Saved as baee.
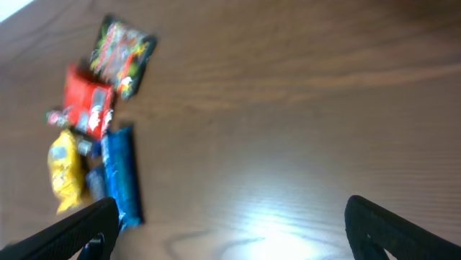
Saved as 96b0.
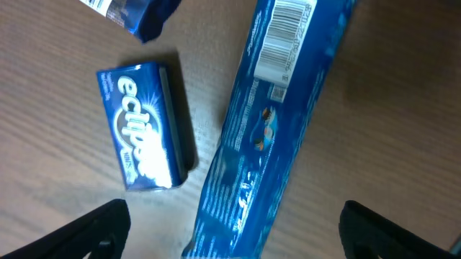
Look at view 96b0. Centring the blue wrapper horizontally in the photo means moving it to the right.
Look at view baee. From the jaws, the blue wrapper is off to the left as seen in the photo.
